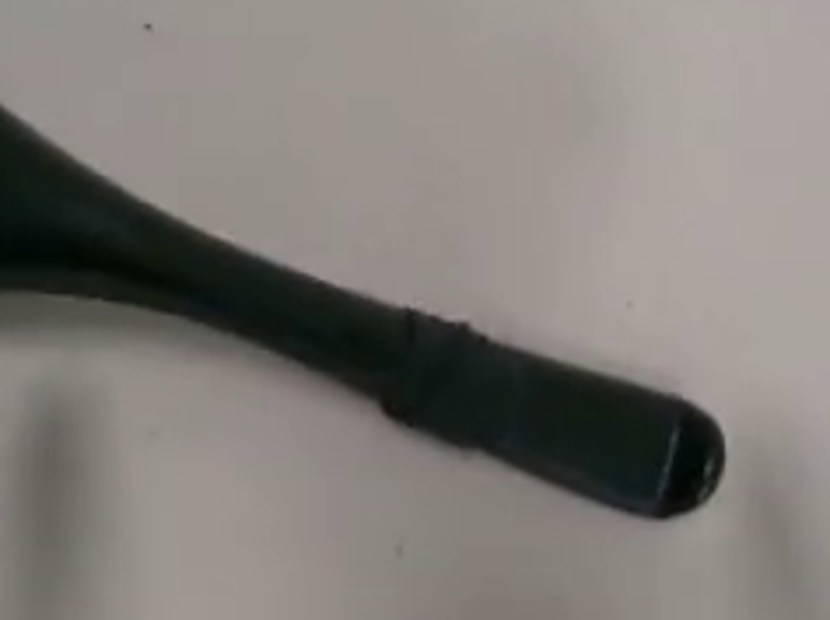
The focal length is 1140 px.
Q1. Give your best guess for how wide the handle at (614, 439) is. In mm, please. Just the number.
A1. 14

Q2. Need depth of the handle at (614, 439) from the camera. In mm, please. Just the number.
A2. 147

